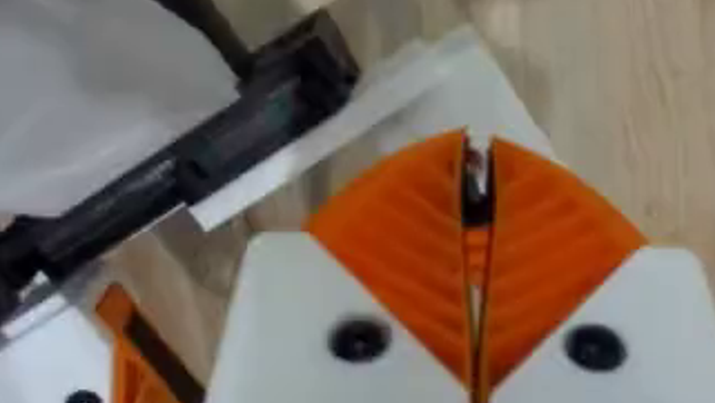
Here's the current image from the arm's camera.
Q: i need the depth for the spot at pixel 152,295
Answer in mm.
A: 429 millimetres
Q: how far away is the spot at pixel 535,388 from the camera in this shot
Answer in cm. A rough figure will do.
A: 13 centimetres
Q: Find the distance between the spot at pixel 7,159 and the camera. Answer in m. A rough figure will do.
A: 0.17 metres
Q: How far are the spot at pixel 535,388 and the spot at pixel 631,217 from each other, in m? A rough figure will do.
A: 0.30 metres
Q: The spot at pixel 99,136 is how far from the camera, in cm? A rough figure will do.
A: 18 centimetres
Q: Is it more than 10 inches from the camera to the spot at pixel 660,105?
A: Yes
